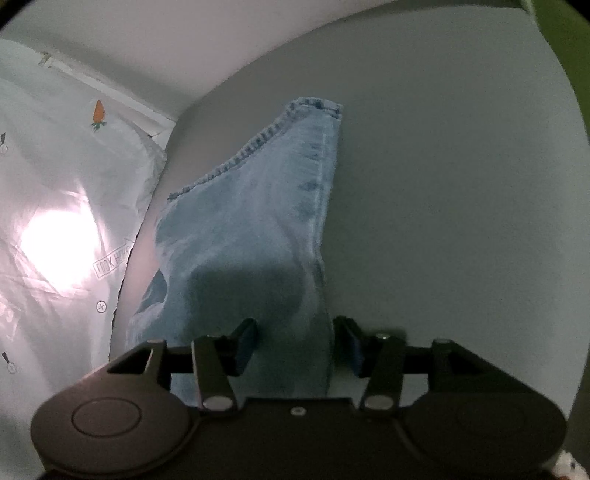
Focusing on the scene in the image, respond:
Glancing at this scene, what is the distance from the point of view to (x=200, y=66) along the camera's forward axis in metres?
0.40

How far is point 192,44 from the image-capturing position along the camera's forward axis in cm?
34.0

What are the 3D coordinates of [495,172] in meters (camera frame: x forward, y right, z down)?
(0.132, 0.121, -0.052)

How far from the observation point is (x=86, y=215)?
438mm

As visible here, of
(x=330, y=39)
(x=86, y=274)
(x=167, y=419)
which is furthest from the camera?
(x=86, y=274)

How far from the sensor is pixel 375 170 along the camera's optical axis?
0.624 ft

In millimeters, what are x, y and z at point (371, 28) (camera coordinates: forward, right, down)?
(248, 90, -287)

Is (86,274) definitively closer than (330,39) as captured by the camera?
No

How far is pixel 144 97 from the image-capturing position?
45.8 centimetres

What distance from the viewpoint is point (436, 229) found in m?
0.15

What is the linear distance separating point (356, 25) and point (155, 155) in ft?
1.54

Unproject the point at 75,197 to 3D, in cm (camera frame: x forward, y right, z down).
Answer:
(41.1, -46.2, -11.9)

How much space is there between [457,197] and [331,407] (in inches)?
5.76

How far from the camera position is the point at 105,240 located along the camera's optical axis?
0.48 metres

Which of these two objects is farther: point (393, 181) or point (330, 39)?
point (330, 39)

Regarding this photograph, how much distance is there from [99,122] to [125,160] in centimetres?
11.3

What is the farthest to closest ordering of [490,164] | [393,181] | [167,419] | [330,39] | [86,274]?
[86,274]
[330,39]
[393,181]
[490,164]
[167,419]

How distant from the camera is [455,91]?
0.16 m

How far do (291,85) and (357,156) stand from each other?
17.8 cm

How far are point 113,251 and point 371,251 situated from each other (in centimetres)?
55.7

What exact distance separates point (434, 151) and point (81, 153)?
0.61 m

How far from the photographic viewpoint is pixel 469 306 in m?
0.12

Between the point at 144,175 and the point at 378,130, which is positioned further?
the point at 144,175
